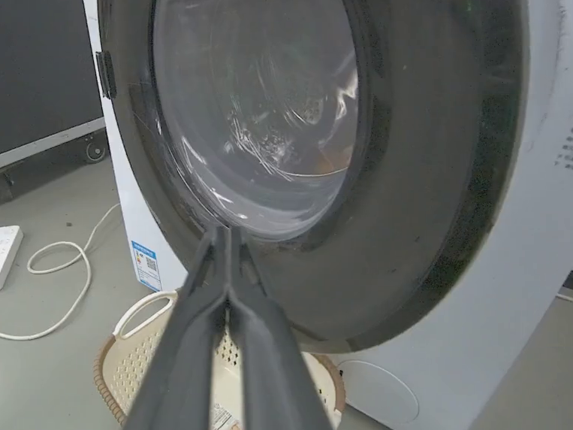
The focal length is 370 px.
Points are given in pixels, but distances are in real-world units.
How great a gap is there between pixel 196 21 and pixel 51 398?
0.610 metres

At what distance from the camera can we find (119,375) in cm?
49.3

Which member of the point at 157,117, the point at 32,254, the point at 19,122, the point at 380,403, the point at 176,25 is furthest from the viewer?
the point at 19,122

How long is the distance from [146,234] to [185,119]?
259 millimetres

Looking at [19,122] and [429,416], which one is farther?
[19,122]

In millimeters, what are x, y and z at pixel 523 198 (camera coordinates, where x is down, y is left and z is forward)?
(-14, -189, 330)

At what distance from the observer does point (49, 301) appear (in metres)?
0.708

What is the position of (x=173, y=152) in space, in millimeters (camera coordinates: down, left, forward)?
(-86, 153, 486)

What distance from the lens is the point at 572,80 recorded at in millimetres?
282

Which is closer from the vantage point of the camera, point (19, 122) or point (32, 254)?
point (32, 254)

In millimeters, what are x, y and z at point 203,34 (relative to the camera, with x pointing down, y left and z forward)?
(-212, 97, 422)

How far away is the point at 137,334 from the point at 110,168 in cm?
92.4

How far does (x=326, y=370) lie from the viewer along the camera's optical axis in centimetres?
47.8

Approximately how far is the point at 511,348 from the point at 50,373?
0.666 m

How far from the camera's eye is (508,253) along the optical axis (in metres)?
0.355

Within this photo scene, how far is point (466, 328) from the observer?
0.410 m

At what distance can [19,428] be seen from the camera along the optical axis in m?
0.492

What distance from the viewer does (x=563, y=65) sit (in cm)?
28.0

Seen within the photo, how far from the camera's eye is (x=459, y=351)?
0.427 m

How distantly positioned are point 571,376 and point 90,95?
1.392m

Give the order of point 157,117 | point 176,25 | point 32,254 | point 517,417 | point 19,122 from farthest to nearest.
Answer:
point 19,122
point 32,254
point 517,417
point 157,117
point 176,25

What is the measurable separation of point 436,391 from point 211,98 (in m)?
0.450

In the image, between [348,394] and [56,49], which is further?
[56,49]
